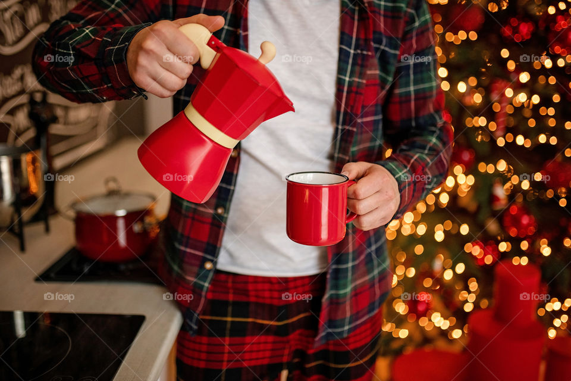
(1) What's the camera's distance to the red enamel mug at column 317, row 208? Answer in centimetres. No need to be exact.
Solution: 91 centimetres.
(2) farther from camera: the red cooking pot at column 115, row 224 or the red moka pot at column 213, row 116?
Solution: The red cooking pot.
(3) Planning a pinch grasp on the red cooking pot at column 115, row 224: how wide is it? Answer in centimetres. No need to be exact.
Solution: 15 centimetres.
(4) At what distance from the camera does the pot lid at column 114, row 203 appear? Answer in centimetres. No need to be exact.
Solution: 129 centimetres.
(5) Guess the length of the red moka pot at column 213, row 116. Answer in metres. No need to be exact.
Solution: 0.23 metres.
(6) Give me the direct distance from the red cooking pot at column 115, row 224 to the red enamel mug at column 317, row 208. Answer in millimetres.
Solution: 464 millimetres.
